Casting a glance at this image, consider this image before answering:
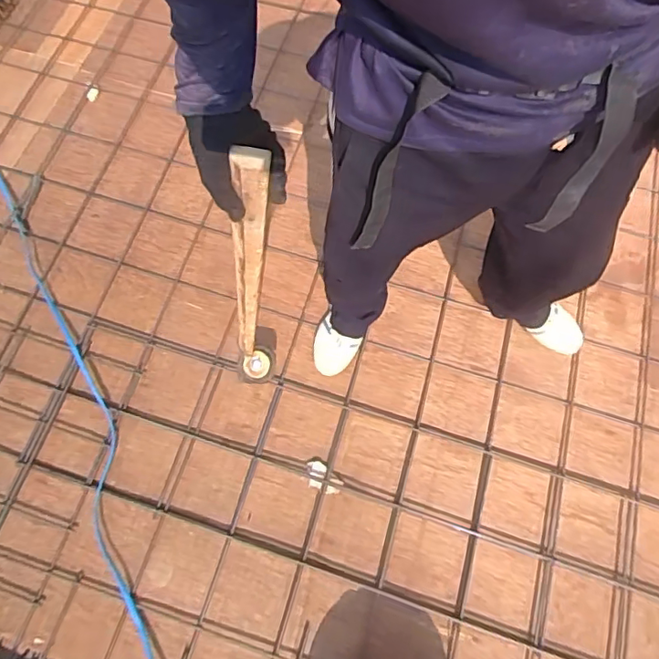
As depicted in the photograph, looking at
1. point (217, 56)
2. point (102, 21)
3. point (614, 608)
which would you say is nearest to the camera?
point (217, 56)

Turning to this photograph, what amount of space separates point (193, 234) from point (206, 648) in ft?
2.83

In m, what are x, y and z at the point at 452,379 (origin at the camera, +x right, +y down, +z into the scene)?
(0.272, 0.100, 1.215)

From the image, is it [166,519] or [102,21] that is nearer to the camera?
[166,519]

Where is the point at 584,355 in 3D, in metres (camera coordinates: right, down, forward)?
(0.578, 0.049, 1.234)

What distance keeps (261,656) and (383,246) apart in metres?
0.86

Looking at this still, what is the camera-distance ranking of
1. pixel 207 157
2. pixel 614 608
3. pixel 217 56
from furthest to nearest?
pixel 614 608
pixel 207 157
pixel 217 56

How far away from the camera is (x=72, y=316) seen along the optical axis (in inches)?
48.92

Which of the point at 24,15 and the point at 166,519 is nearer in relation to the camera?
the point at 166,519

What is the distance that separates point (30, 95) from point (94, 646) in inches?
54.08

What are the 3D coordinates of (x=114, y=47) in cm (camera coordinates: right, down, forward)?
(-64.3, -84.5, 147.6)

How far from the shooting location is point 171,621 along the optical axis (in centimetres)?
112.6

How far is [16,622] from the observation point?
1156mm

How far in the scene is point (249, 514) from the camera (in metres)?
1.17

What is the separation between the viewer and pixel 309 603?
1133 millimetres

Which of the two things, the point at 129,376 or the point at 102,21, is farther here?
the point at 102,21

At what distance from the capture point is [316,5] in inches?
59.88

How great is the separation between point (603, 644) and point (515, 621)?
16.7 cm

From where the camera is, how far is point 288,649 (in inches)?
44.04

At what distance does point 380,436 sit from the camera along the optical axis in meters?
1.19

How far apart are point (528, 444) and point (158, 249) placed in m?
0.96

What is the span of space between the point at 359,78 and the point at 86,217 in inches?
44.34

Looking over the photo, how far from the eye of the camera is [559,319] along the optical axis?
1.16 meters
